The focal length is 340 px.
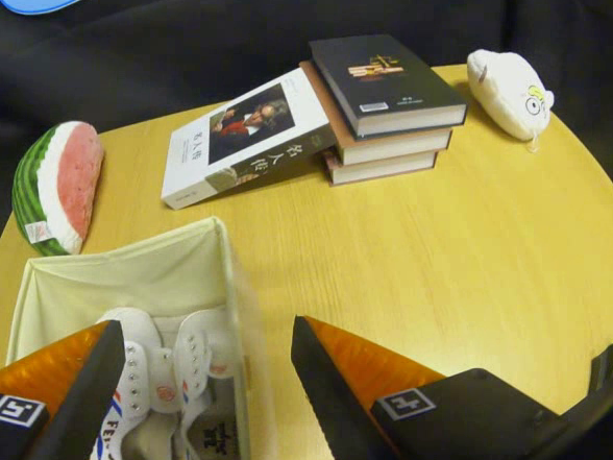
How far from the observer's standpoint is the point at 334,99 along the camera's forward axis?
1.588 feet

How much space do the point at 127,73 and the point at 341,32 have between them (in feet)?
1.68

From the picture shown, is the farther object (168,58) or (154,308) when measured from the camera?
(168,58)

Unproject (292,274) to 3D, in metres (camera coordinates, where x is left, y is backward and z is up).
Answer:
(0.016, -0.421, -0.063)

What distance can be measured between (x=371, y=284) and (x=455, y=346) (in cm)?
13.9

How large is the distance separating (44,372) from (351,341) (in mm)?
117

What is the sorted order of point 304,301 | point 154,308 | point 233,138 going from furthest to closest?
point 233,138, point 304,301, point 154,308

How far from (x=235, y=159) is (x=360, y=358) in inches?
14.59

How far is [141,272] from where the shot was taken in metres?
0.28

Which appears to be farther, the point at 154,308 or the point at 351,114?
the point at 351,114

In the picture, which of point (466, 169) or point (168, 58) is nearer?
point (466, 169)

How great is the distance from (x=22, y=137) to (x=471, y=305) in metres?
1.02

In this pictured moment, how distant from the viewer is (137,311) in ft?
1.06

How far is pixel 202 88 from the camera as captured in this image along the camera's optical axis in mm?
698

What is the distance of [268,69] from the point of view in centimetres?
70.8

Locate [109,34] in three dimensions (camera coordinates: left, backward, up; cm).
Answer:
(38.3, -51.2, 46.7)

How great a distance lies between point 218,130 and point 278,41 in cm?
35.4

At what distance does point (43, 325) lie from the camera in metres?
0.25

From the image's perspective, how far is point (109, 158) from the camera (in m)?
0.60

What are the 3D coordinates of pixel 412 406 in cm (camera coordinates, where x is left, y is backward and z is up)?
(-3.4, -8.2, -5.7)

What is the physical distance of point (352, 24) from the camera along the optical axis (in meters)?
0.66

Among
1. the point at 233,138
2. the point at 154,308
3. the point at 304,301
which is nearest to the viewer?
the point at 154,308

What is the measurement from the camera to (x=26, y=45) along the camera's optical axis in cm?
44.2
